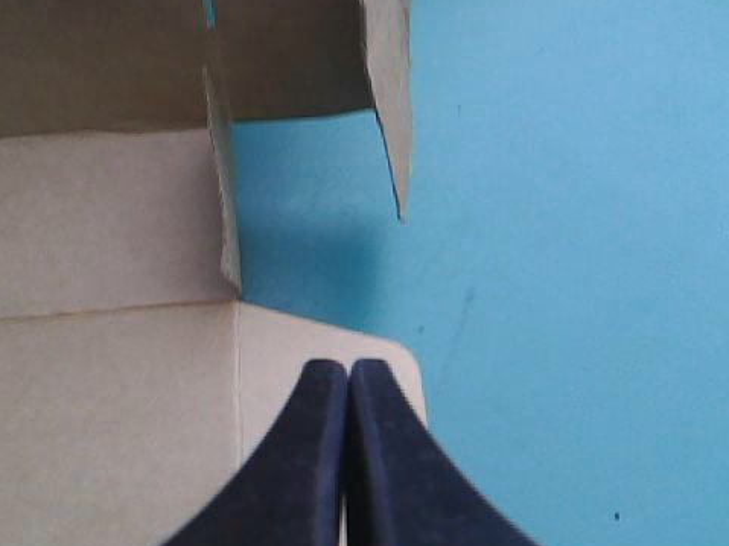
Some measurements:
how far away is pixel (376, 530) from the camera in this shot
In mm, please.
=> 77 mm.
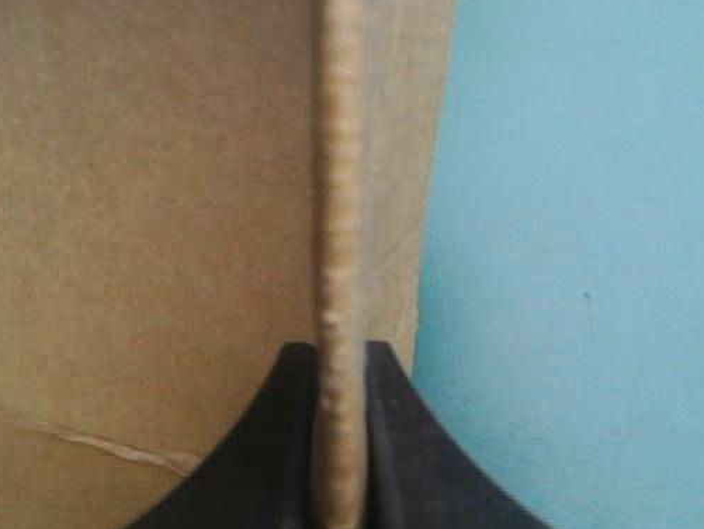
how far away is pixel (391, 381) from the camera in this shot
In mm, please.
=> 104 mm.
